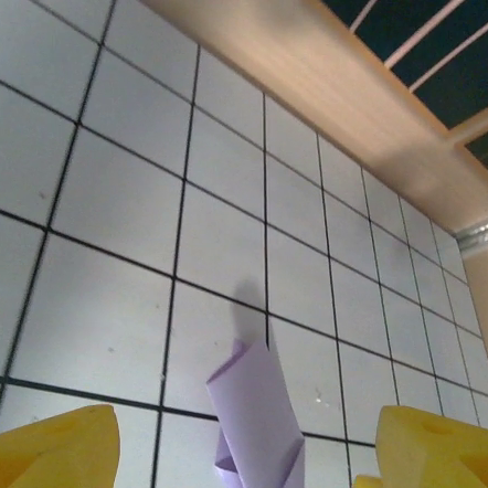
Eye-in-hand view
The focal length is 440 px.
gripper line to the paper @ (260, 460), vertical (wrist cam) = 20.5 cm down
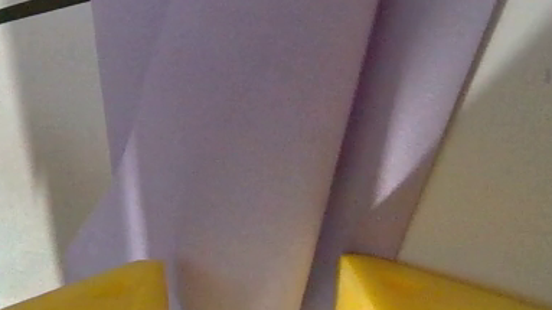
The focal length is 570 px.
gripper line to the paper @ (235, 20), vertical (wrist cam) = 4.0 cm up
